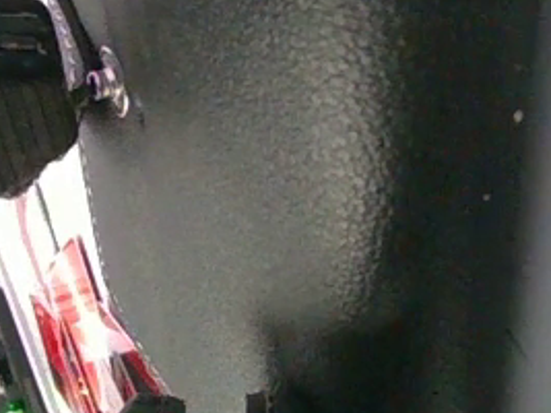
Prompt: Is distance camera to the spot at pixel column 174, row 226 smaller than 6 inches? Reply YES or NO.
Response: YES

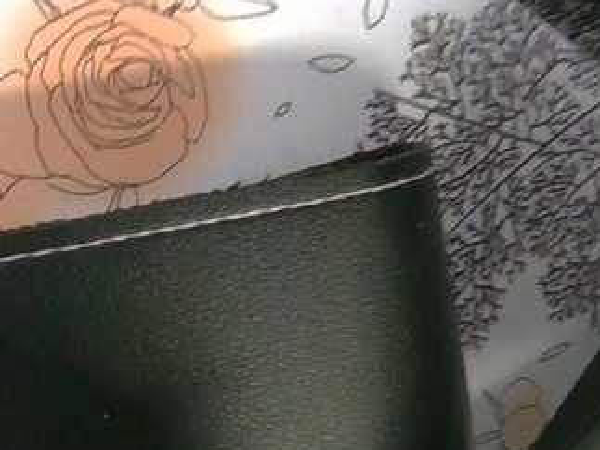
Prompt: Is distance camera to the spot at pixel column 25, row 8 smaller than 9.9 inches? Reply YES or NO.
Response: YES

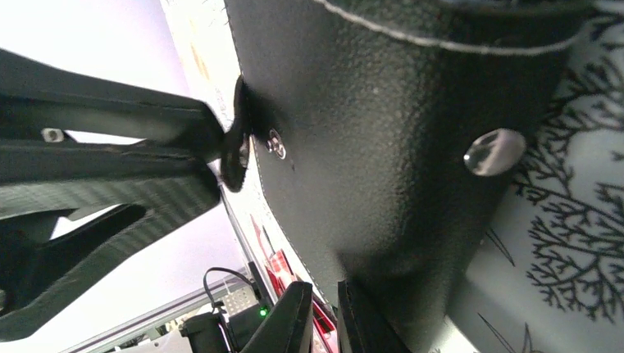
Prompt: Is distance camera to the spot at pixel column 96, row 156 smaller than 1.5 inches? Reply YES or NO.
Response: NO

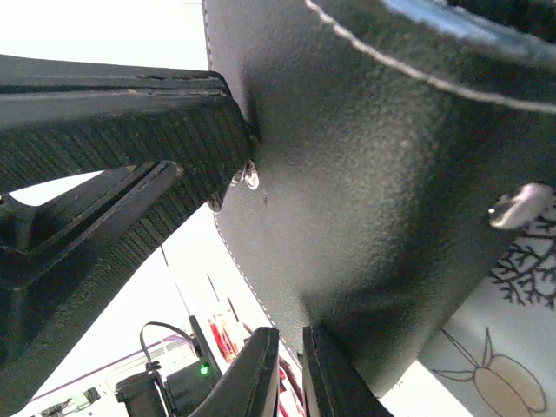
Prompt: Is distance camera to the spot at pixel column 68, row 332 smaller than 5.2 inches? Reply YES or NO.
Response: YES

